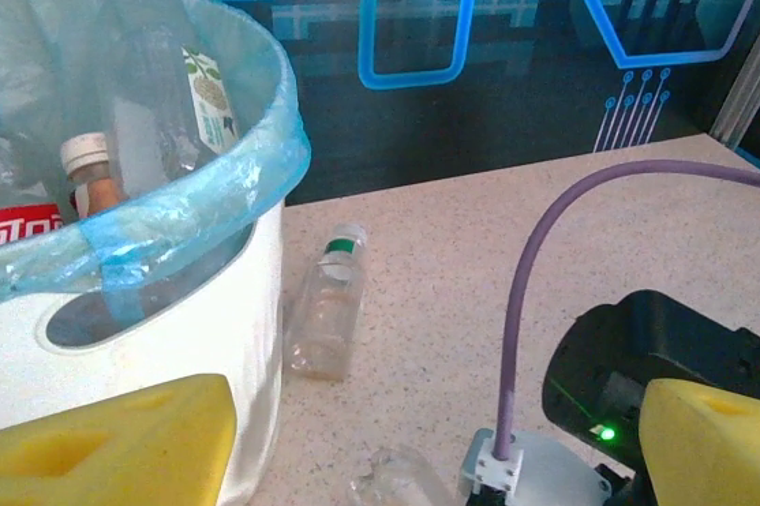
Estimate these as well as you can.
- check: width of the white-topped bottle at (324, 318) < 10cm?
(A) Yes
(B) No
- (A)
